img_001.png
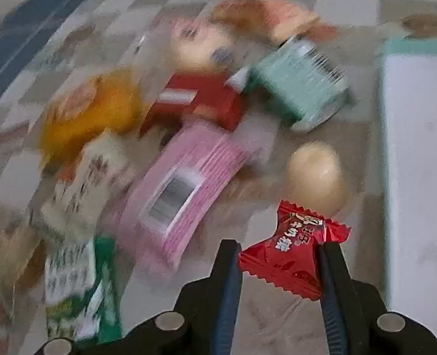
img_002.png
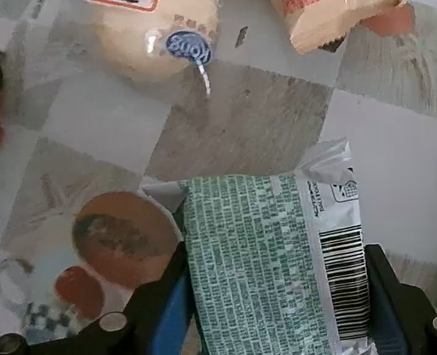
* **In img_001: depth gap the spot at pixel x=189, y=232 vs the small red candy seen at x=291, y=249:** 10cm
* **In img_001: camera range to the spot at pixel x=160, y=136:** 30cm
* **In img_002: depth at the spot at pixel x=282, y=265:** 10cm
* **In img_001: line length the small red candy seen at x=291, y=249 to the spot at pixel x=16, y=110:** 40cm
